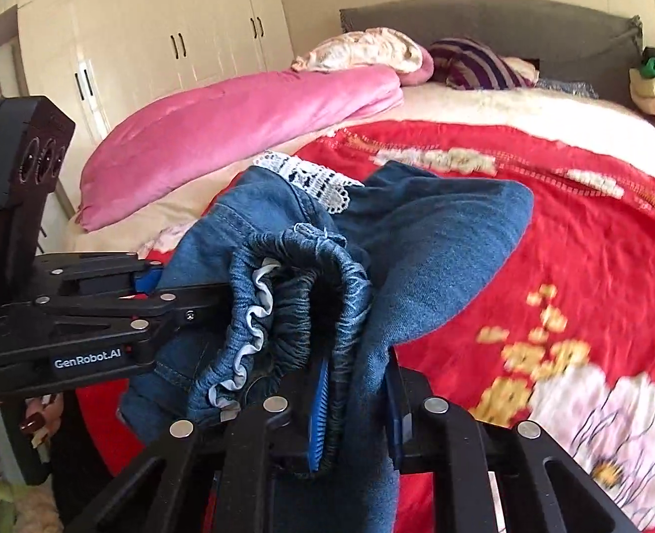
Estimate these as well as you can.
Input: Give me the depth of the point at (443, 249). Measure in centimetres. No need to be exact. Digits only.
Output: 11
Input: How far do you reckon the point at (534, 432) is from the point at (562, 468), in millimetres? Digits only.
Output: 14
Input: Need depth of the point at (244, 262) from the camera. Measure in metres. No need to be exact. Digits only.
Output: 0.12
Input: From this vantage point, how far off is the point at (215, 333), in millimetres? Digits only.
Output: 141
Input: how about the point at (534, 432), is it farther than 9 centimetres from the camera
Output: no
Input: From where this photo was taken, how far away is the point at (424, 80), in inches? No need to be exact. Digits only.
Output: 51
